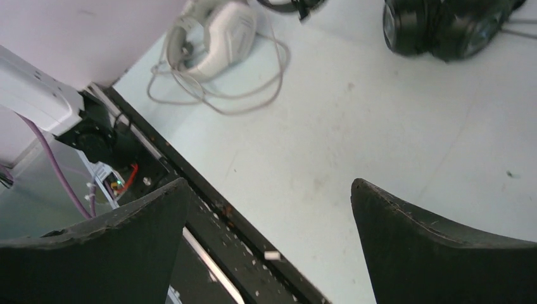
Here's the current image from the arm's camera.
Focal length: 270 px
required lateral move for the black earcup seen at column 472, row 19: Right
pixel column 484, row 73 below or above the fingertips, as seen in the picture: Above
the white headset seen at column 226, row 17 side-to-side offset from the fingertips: Left: 0.076 m
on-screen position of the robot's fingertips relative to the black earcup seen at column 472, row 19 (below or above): Below
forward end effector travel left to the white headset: 0.396 m
